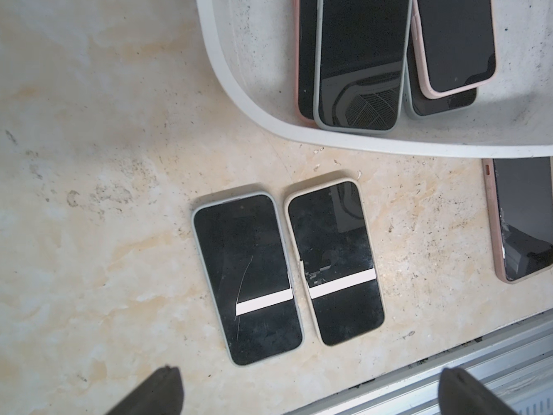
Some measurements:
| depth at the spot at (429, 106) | 0.246 meters |
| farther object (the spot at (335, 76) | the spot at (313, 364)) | the spot at (313, 364) |
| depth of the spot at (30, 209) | 0.235 meters |
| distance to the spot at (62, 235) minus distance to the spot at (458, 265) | -0.046 meters |
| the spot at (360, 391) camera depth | 0.290 meters |
